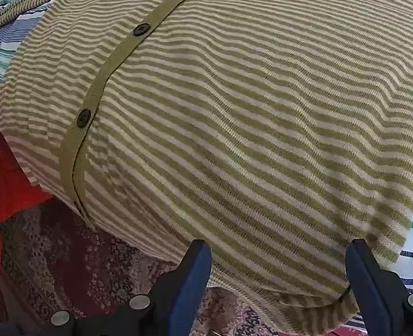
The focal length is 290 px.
the point at [29, 232] depth (from camera): 79.6 cm
the point at [390, 79] depth (from camera): 14.3 cm
the point at [411, 294] depth (from camera): 6.3 cm
the point at [209, 141] depth (from camera): 15.9 cm
the point at [43, 257] depth (from camera): 74.8 cm
the point at [378, 222] depth (from camera): 11.7 cm
the point at [330, 56] z-depth: 16.1 cm
